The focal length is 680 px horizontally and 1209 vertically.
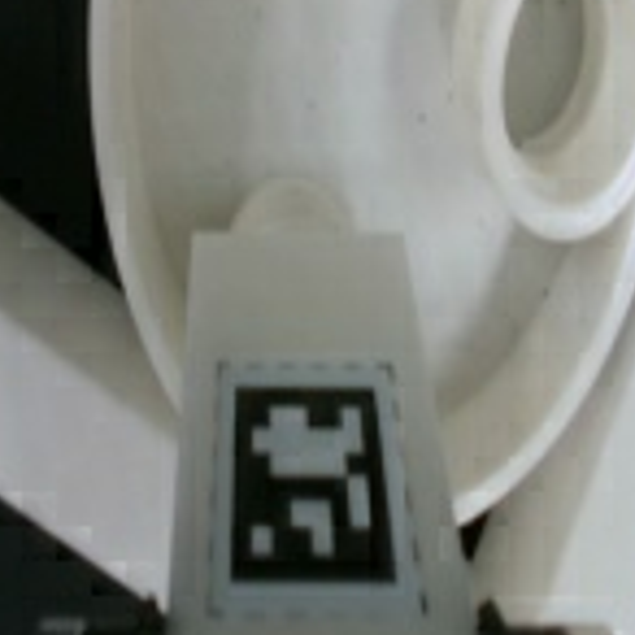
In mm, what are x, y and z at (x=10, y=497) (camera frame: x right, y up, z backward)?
(-60, -20, -132)

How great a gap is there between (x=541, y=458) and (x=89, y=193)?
0.102 meters

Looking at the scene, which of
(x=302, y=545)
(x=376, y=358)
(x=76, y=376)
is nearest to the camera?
(x=302, y=545)

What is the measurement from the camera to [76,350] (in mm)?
132

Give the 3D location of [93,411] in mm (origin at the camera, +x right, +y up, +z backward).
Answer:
(-43, -10, -130)

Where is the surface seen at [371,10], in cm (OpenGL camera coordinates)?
(1.1, 3.5, -13.9)

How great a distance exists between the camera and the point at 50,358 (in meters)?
0.128

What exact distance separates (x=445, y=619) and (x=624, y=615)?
0.289 feet

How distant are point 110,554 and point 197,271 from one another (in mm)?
47

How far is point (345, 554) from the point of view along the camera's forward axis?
0.072 metres

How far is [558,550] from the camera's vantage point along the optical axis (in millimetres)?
139

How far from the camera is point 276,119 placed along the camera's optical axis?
14.2cm

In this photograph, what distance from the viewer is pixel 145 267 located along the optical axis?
5.09 inches

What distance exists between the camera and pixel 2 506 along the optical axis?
16.3 cm

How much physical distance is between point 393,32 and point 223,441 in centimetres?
7.8

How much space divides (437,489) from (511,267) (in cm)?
7.8

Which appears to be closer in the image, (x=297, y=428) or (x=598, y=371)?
(x=297, y=428)

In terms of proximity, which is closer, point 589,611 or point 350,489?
point 350,489

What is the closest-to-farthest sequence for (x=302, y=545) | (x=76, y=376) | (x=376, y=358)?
(x=302, y=545)
(x=376, y=358)
(x=76, y=376)

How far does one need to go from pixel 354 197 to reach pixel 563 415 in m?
0.047

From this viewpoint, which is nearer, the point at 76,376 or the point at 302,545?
the point at 302,545

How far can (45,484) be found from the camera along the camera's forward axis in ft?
0.432

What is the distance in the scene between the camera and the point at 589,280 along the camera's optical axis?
5.35 inches
